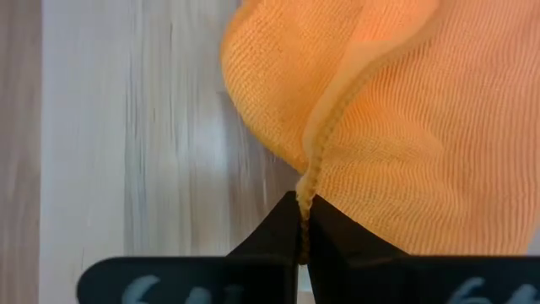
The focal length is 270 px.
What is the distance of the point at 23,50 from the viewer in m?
0.136

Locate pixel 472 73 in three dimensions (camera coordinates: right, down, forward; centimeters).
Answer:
(9.8, -4.0, 13.2)

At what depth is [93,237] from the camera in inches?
5.36

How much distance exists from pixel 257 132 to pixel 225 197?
36 mm

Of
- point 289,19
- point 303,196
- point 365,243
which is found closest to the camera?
point 365,243

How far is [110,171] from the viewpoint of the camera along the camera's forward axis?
0.445 ft

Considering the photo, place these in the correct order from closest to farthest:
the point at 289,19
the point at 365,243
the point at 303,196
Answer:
the point at 365,243 → the point at 303,196 → the point at 289,19

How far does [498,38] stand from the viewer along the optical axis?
0.431ft

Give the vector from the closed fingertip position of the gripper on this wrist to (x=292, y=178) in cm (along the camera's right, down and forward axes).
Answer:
(0.0, -0.8, 2.4)

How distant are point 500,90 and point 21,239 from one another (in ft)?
0.817

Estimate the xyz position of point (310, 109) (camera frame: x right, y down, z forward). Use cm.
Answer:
(1.8, -2.2, 13.1)

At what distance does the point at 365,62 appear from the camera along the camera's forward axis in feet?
0.418

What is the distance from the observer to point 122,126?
13.5 cm

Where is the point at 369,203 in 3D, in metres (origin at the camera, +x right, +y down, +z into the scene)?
(0.045, 0.022, 0.125)

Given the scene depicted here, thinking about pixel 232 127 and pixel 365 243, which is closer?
pixel 365 243

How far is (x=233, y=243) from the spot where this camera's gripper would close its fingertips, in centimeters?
4.6

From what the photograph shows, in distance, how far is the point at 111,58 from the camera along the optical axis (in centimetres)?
13.5

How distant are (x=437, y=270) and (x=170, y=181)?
0.405 feet

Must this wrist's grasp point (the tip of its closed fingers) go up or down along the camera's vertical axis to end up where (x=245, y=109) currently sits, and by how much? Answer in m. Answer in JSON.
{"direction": "up", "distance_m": 0.039}

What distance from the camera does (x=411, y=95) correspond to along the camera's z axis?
0.131m

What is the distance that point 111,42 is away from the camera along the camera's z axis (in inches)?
5.30

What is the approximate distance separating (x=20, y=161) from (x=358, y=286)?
0.168 meters

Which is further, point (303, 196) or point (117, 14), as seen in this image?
point (117, 14)

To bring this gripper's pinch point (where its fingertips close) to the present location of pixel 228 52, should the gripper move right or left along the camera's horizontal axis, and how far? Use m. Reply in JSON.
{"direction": "left", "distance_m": 0.030}

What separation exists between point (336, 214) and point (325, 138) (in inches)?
1.91

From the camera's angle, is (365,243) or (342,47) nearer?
(365,243)
